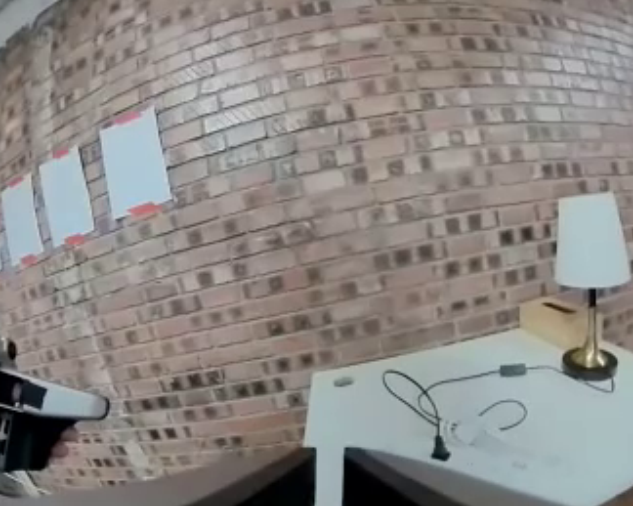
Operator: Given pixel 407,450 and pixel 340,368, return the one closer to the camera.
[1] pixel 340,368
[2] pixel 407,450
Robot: [2]
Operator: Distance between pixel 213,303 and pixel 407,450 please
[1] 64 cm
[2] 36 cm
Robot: [1]
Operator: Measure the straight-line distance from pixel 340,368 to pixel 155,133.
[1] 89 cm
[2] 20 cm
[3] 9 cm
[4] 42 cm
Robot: [1]
